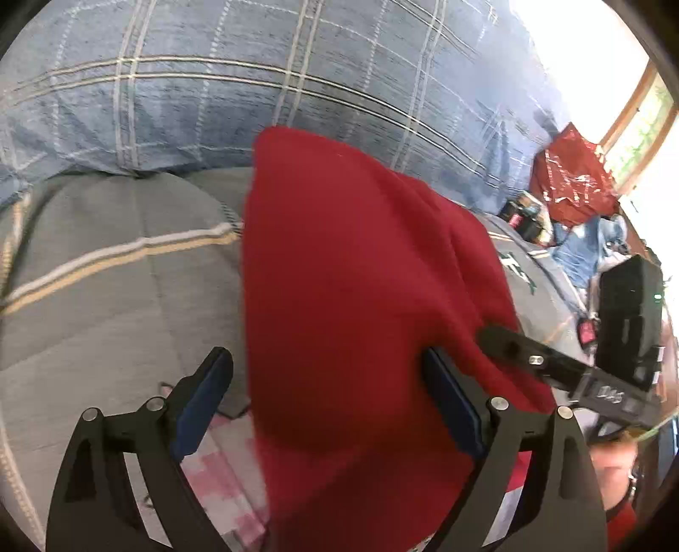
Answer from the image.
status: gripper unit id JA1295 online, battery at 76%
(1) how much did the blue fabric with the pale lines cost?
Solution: can't tell from a photo
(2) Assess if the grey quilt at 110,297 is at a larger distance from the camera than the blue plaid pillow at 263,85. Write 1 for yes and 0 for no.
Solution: 0
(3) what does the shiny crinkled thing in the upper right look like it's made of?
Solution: it looks like thin, glossy plastic.
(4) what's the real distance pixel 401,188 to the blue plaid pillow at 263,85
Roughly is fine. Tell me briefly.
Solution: About 16 cm.
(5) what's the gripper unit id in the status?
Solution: the gripper unit id is JA1295.
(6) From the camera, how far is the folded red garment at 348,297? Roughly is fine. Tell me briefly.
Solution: It's roughly 11 cm from the lens.
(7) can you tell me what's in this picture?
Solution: a dark gripper is positioned at a piece of red cloth lying on grey striped fabric, with blue fabric with pale lines behind it and some clutter off to the right.
